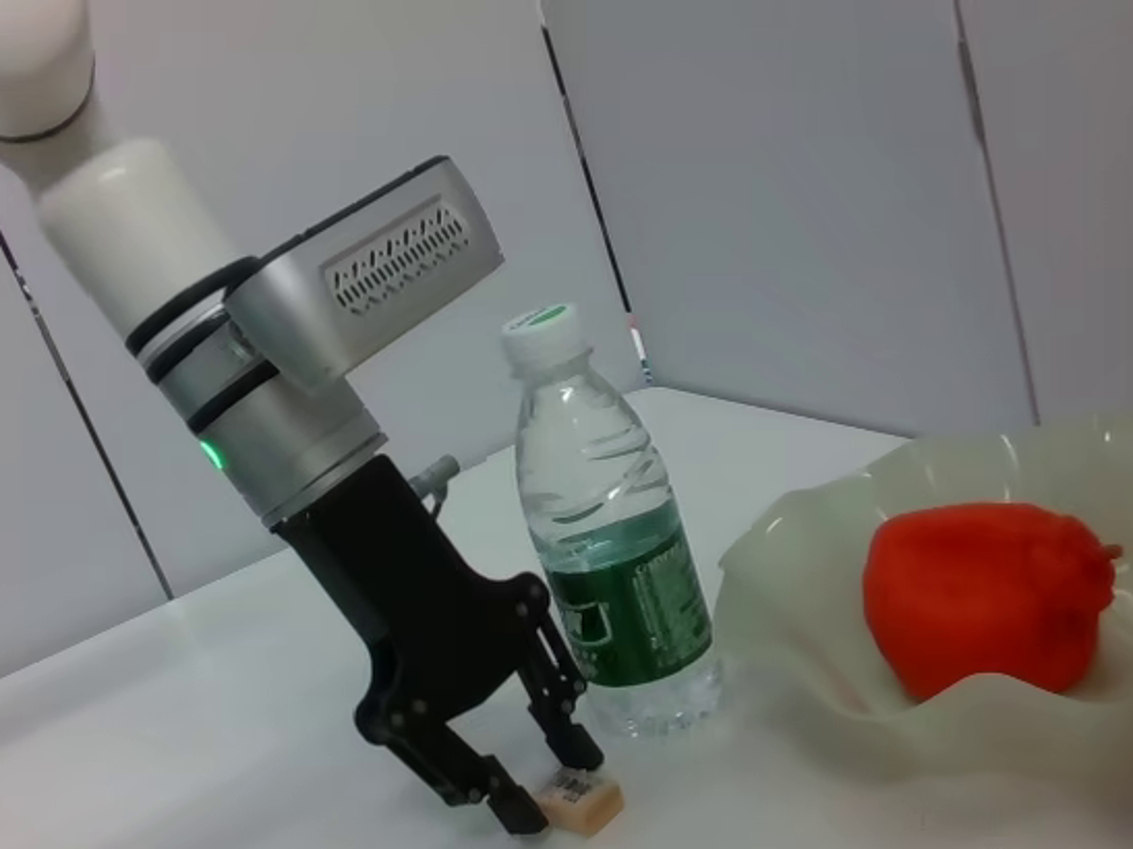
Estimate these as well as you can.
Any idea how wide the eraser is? 2.8 cm
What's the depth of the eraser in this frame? 47.0 cm
